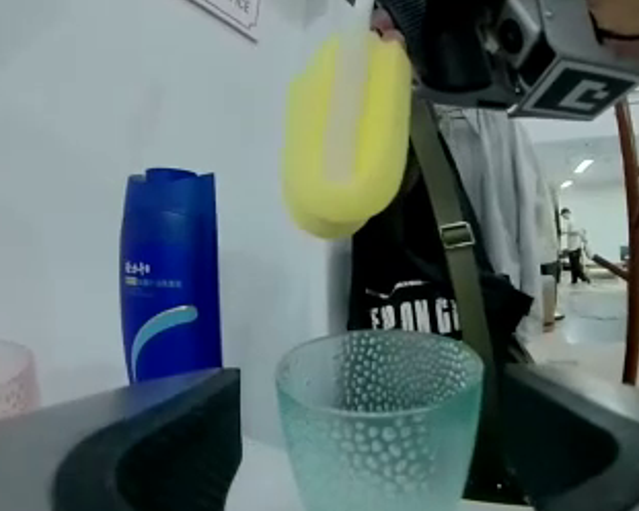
- Point (229,48) is how far from the camera?
- The photo places point (229,48) at a depth of 27.7 centimeters.
- Point (553,1) is how far from the camera?
- The photo places point (553,1) at a depth of 8.9 centimeters.
- Point (175,247) is how far from the camera?
- The photo places point (175,247) at a depth of 15.2 centimeters.
- Point (418,148) is how far from the camera?
- The photo places point (418,148) at a depth of 34.1 centimeters.
- Point (518,247) is how far from the camera?
- The photo places point (518,247) at a depth of 82.7 centimeters.
